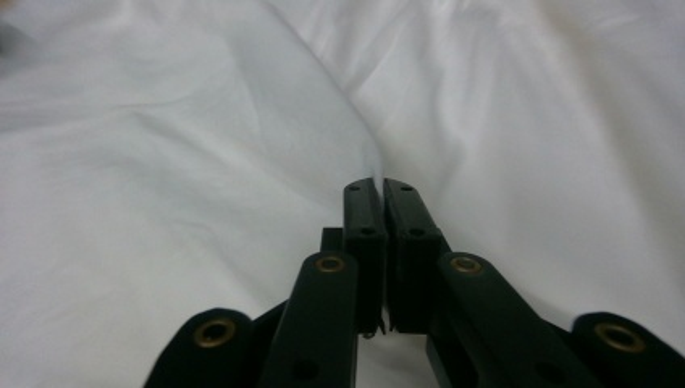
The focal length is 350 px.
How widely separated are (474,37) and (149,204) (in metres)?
0.210

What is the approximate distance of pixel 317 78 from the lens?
210 millimetres

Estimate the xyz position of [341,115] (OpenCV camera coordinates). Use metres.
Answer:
(0.000, -0.043, 0.195)

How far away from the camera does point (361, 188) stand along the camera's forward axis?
124 mm

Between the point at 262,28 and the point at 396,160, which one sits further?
the point at 262,28

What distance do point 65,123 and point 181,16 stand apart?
0.370ft

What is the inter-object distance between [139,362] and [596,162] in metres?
0.221

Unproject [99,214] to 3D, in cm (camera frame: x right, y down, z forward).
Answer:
(-13.1, 1.1, 18.9)

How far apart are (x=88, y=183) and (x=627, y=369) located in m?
0.242

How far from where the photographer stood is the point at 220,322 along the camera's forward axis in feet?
0.203

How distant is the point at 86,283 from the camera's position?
17.1 cm

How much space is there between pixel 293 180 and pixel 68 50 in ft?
0.741

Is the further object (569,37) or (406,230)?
(569,37)

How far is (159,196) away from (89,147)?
67 millimetres

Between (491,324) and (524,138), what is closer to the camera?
(491,324)

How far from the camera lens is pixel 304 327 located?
0.058m

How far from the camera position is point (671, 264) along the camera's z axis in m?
0.139

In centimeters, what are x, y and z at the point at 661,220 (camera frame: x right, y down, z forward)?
(13.5, 1.1, 14.7)

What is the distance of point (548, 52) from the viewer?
0.199m

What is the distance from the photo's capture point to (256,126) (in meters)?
0.203

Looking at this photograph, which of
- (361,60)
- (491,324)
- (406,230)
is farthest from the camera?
(361,60)

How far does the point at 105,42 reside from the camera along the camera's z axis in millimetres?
265

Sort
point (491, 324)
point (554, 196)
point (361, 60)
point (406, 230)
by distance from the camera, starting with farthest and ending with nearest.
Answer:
1. point (361, 60)
2. point (554, 196)
3. point (406, 230)
4. point (491, 324)
